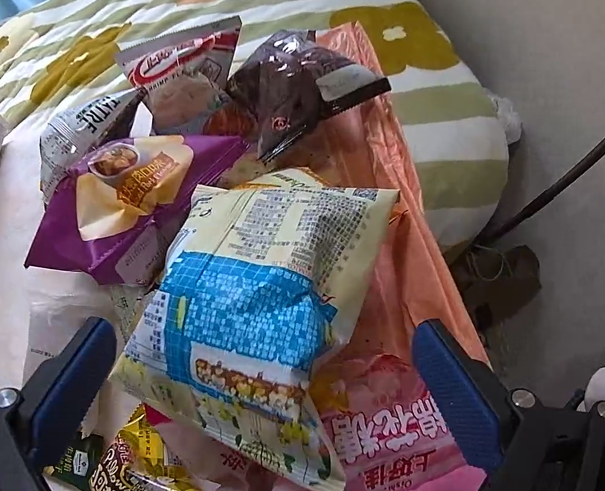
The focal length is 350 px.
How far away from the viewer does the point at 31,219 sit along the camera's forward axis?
26.9cm

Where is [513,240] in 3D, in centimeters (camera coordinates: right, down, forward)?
(52.7, -0.4, 76.4)

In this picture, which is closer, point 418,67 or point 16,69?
point 418,67

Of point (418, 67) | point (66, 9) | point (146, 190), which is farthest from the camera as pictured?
point (66, 9)

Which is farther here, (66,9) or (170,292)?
(66,9)

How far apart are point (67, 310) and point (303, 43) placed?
28.0cm

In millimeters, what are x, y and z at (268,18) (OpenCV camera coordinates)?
(-61, -491, 648)

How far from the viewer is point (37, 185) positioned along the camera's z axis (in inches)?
11.20

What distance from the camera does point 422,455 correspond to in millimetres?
133

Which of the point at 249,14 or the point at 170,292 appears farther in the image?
the point at 249,14

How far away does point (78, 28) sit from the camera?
70.7 cm

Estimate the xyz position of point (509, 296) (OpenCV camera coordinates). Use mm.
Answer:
(505, 130, 744)

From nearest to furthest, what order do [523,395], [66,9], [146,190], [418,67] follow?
[523,395]
[146,190]
[418,67]
[66,9]

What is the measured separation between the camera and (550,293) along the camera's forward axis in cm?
65.6

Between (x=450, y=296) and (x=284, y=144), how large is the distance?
0.15m

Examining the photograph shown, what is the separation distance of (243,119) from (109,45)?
660 millimetres

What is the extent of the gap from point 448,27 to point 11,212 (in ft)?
3.52

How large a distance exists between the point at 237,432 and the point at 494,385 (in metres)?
0.09

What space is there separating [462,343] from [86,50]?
934mm

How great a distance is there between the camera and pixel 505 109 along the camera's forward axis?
2.157 feet

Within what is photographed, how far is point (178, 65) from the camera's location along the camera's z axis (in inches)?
9.07

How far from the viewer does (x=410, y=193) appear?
8.44 inches

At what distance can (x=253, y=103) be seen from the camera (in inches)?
10.10
